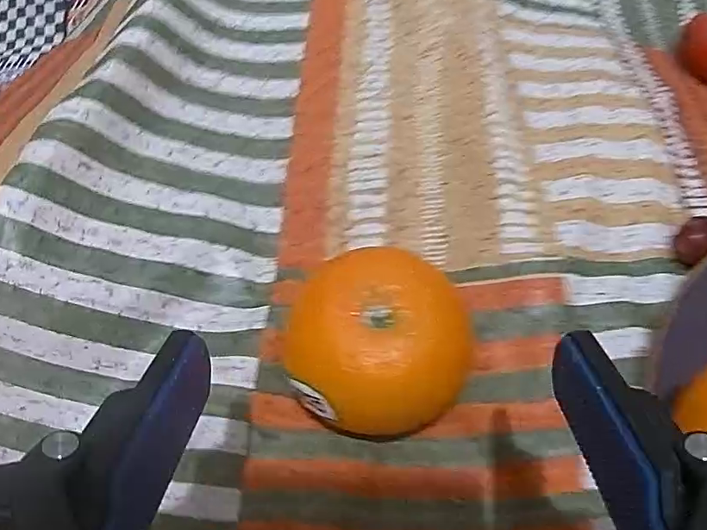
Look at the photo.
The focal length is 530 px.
From the point of view of a person staring straight into this camera, is the striped patchwork cloth @ [176, 193] toward their left or right?
Answer:
right
Is it true that the part of the striped patchwork cloth @ [176, 193] is anywhere but the right half of the image?
Answer:
yes
